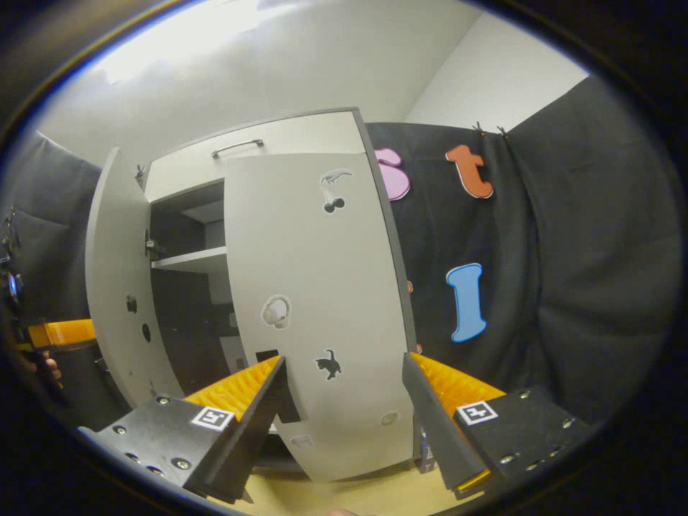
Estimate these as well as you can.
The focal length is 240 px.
- What depth would a depth sensor at the camera report for point (405, 189)?
- 0.728 metres
- From the camera, how far is point (151, 266)?
- 0.370 metres
- From the camera's viewpoint, is point (370, 399) closer in than the shelf @ (190, 260)? (Y/N)
- Y
- I need to know which of point (264, 371) and point (166, 155) is farther from the camera.
- point (166, 155)
- How far off is point (182, 196) from whoever took this picture?
- 0.392 metres
- How far away from the viewer does point (221, 145) sit?
- 0.396 metres
